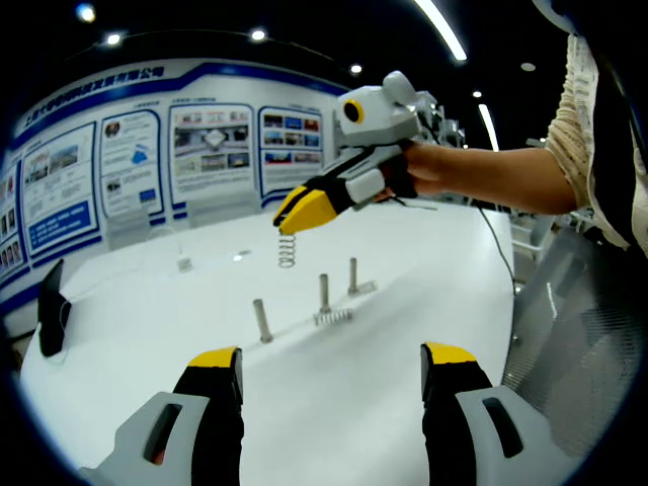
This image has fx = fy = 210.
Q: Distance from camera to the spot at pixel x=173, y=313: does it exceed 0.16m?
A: yes
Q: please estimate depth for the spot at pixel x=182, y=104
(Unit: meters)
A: 1.395m
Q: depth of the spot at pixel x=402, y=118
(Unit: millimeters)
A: 168mm
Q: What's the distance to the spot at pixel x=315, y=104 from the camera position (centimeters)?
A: 244.7cm
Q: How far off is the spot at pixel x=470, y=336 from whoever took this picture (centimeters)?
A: 21.4cm
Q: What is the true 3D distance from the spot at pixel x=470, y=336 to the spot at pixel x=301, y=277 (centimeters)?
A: 30.8cm
